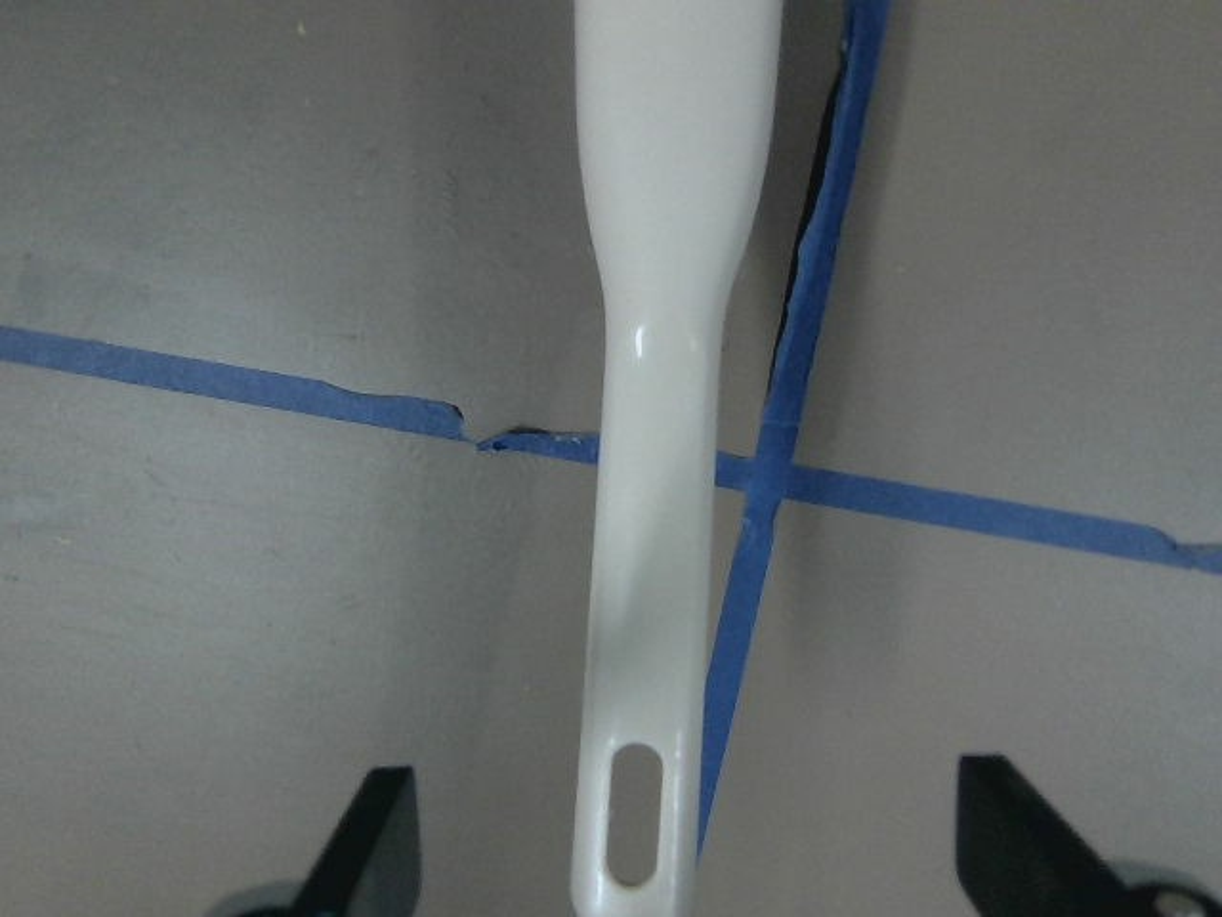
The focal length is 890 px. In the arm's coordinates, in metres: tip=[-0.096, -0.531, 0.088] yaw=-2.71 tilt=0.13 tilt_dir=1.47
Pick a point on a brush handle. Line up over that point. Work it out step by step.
Brush handle: pixel (676, 75)
Going straight down, the gripper lands at: (681, 755)
Gap right in the image ≈ 0.000 m
Gap up in the image ≈ 0.126 m
Image right, in the arm's axes = (cos(yaw), sin(yaw)) = (cos(-2.71), sin(-2.71)) = (-0.908, -0.418)
Image up, in the arm's axes = (-sin(yaw), cos(yaw)) = (0.418, -0.908)
Move = gap right × image right + gap up × image up = 0.000 × (-0.908, -0.418) + 0.126 × (0.418, -0.908) = (0.053, -0.114) m
Goal = tip + move = (-0.096, -0.531) + (0.053, -0.114) = (-0.043, -0.645) m
Length of the move = √(0.053² + (-0.114)²) = 0.126 m
Lined up before the move (within 0.02 m)? 0.126 ≥ 0.02, so no
